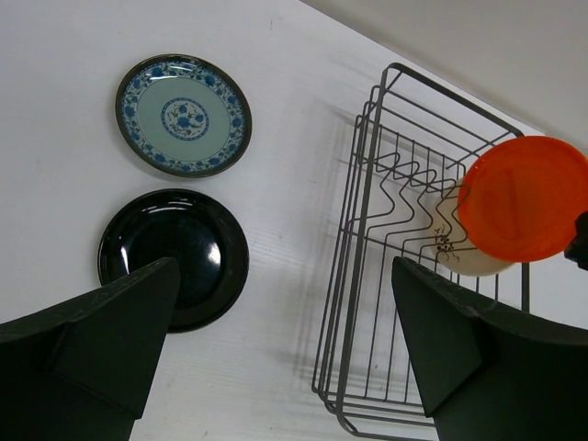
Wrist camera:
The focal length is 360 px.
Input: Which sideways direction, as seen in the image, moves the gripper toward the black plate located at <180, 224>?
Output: Left.
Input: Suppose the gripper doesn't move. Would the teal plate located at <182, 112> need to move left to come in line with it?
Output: Nope.
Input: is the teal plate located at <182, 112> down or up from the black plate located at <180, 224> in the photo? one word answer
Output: Up.
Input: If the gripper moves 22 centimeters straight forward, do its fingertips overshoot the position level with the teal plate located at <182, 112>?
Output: Nope.
